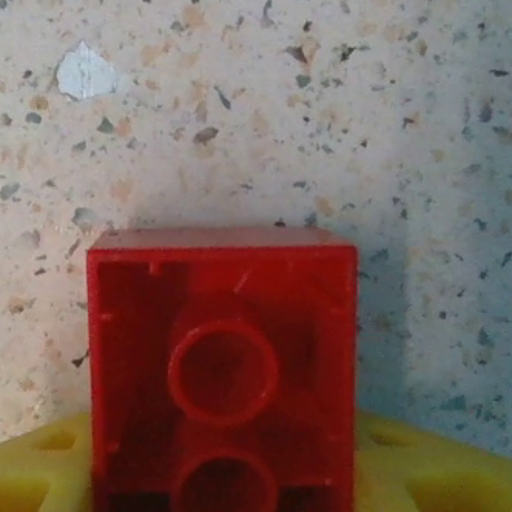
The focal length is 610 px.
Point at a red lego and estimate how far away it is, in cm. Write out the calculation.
Position in the image: (222, 329)
Edge pixels: (93, 404), (353, 404)
Span in the image = 353 - 93 = 260 px
Real span ≈ 3.2 cm
Depth = focal length · real span / span in the image = 610 · 3.2 / 260 = 7.5 cm
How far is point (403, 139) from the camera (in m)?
0.095
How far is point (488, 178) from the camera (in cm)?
9.8
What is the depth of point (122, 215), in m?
0.091
